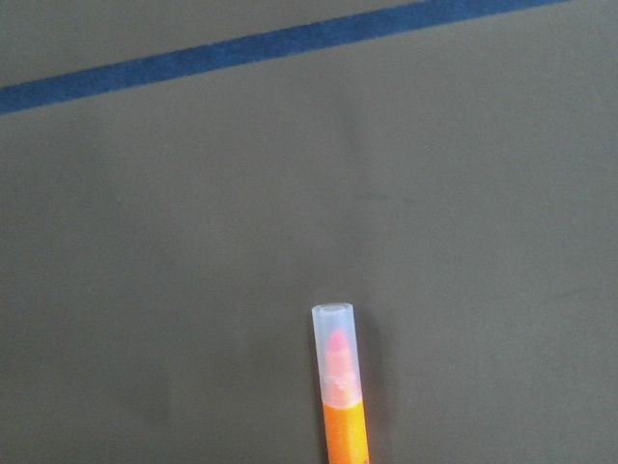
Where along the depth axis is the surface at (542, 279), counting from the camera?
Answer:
Estimated at 17.8 centimeters.
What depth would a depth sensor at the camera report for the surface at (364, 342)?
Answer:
18.0 centimeters from the camera.
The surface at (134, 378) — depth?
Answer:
Somewhere near 18.3 centimeters.
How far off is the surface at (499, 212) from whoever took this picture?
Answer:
Roughly 17.6 centimeters.
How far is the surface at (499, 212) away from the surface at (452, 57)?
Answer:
About 6.3 centimeters apart.
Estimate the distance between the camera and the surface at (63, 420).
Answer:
Depth: 18.4 centimeters.
